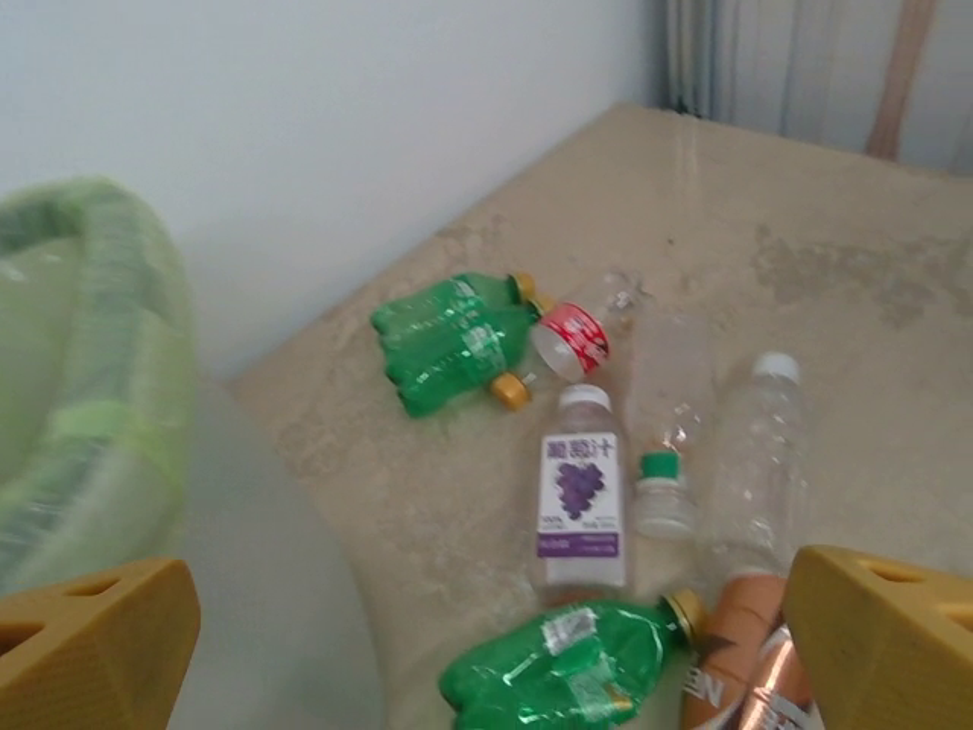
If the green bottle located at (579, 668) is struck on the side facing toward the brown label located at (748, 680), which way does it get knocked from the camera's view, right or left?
Left.
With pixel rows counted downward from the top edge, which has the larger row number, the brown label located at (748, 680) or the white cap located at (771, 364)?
The brown label.
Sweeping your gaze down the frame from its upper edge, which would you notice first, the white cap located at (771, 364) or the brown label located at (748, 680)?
The white cap.
